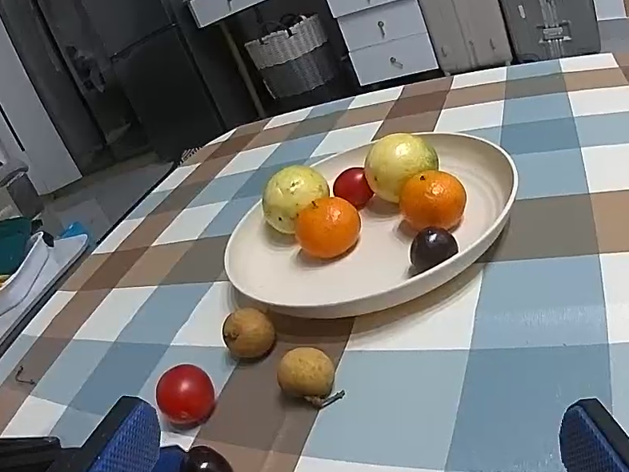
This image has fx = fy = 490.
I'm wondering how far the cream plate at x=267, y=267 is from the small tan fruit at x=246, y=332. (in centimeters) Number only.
8.8

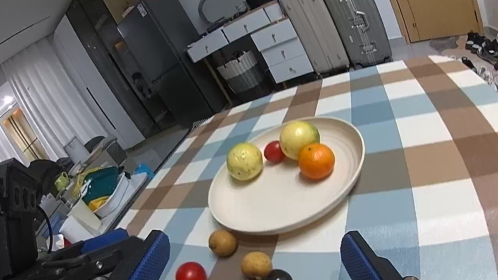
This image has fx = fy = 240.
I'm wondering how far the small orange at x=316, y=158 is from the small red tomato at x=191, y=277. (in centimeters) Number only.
17.5

